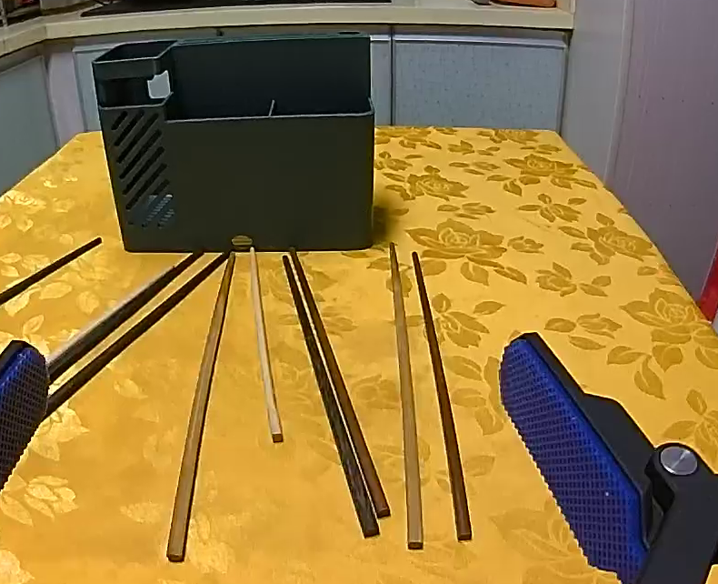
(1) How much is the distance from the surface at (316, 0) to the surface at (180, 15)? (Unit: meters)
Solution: 0.298 m
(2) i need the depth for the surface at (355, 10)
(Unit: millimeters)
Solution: 1025 mm
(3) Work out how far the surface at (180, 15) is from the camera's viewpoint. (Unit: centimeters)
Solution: 103.3 cm
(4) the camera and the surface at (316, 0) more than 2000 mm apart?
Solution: No
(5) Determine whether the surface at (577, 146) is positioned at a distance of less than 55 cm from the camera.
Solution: No
